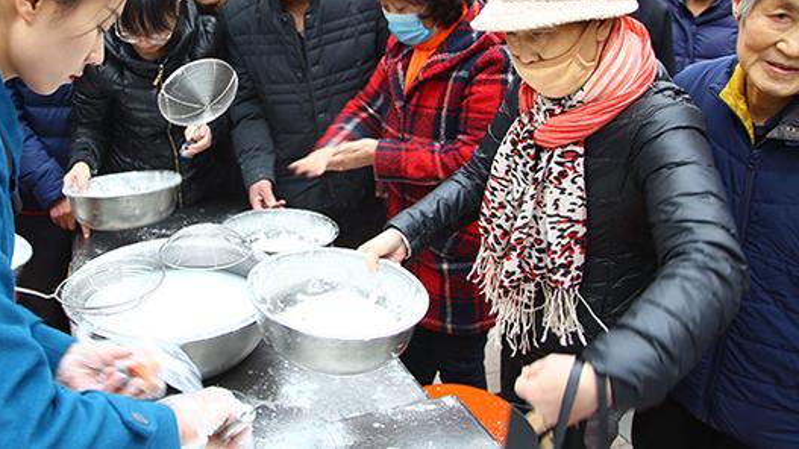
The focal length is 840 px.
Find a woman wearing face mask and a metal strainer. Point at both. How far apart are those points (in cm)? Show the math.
Woman wearing face mask: pixel (585, 193), depth ≈ 147.9 cm
Metal strainer: pixel (106, 285), depth ≈ 168.5 cm
Offset in the image plane ≈ 91.5 cm
Depth offset = 168.5 − 147.9 = 20.6 cm
Distance = √(offset in the image plane² + depth offset²) = √(91.5² + 20.6²) = 93.8 cm
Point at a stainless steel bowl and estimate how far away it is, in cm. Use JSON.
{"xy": [196, 345], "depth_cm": 142.1}
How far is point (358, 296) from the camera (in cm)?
161.3
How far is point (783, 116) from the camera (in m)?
1.354
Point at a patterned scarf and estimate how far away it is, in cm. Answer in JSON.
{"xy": [551, 196], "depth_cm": 151.0}
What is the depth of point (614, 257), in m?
1.494
